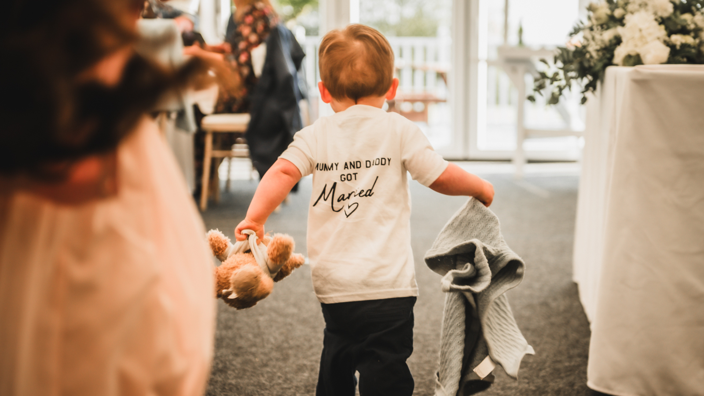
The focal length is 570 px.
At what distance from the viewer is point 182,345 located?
49cm

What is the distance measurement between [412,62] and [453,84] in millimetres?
1068

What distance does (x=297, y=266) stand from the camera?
945 millimetres

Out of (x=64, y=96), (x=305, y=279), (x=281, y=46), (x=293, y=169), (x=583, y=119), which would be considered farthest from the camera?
(x=583, y=119)

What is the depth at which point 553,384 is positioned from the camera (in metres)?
1.32

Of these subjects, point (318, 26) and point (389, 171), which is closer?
point (389, 171)

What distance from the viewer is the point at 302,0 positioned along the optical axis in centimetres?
639

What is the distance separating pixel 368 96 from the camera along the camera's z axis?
3.24 ft

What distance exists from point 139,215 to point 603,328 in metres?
1.06

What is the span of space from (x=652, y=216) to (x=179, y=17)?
2.48 meters

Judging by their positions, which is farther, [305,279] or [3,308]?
[305,279]

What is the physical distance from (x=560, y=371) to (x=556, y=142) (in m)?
4.21

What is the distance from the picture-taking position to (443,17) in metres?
5.18

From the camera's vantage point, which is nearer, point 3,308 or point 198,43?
point 3,308

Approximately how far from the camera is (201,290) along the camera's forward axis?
0.52 metres

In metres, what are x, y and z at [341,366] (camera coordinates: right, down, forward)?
(-0.02, 0.30, 1.00)

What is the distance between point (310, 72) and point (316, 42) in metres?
0.31

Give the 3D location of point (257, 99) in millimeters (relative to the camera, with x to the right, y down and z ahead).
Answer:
(-499, -519, 2998)

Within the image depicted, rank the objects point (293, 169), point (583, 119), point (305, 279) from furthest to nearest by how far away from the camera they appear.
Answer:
point (583, 119) → point (305, 279) → point (293, 169)

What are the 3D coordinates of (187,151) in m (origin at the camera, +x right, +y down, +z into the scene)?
(-1.04, -0.30, 3.58)

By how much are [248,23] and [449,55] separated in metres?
2.56

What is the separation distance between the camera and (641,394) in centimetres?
120

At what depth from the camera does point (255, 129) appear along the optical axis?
300 cm
